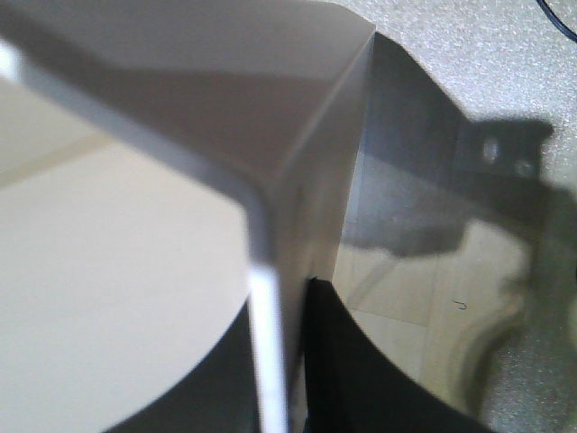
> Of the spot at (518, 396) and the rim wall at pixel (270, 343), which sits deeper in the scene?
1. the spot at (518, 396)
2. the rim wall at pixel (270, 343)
1. the spot at (518, 396)
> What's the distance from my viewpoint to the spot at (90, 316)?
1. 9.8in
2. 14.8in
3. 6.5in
1. 9.8in
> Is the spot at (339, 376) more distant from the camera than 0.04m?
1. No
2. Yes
2. Yes
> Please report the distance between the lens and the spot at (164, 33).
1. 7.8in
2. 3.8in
2. 3.8in
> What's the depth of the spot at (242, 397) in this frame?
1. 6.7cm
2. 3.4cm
1. 6.7cm
